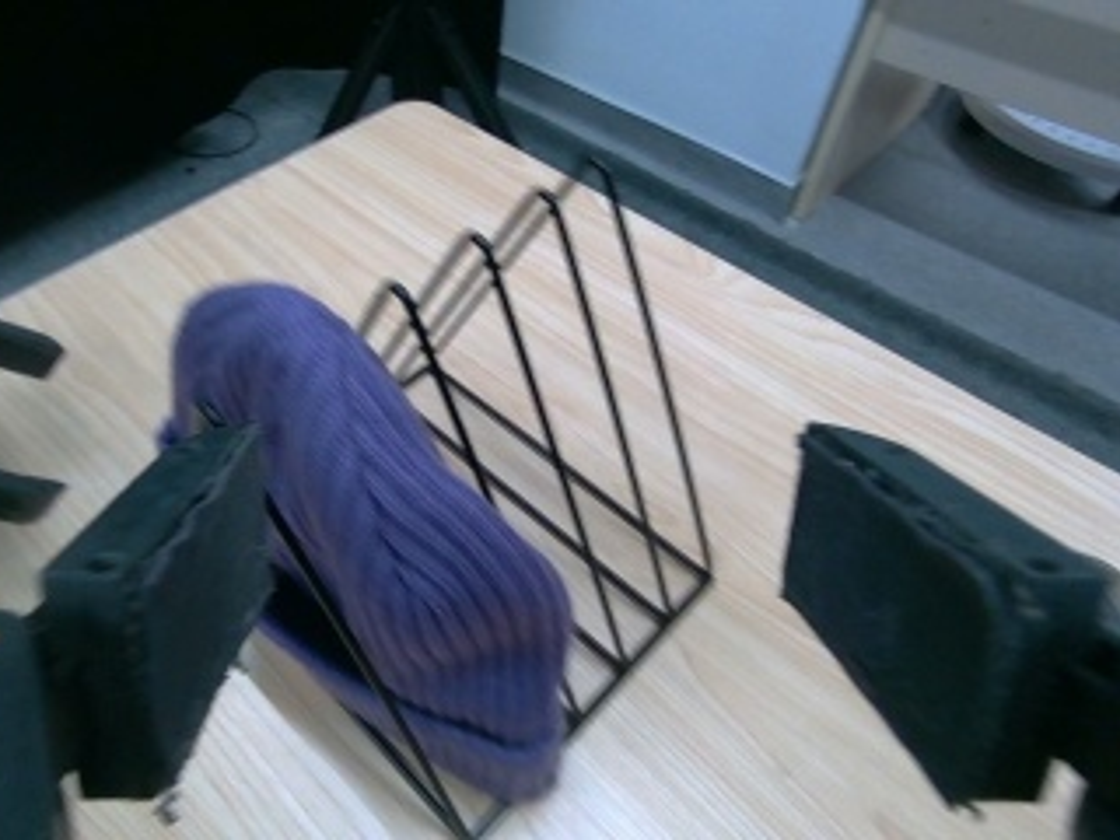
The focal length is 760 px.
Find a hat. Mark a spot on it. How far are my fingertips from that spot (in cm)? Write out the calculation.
Where the fingertips would meet: at (524, 463), depth ≈ 11.2 cm
Hat: at (369, 509), depth ≈ 19.4 cm
Ahead = object depth - fingertip depth = 19.4 - 11.2 = 8.2 cm
Right of the fingertips ≈ -3.3 cm
Down from the fingertips ≈ 1.6 cm
Straight-line distance = sqrt(ahead^2 + right^2 + down^2) = sqrt(8.2^2 + (-3.3)^2 + 1.6^2) = 9.0 cm
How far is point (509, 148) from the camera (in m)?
0.572
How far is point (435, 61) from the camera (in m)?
1.481
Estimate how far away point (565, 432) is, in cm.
40.6
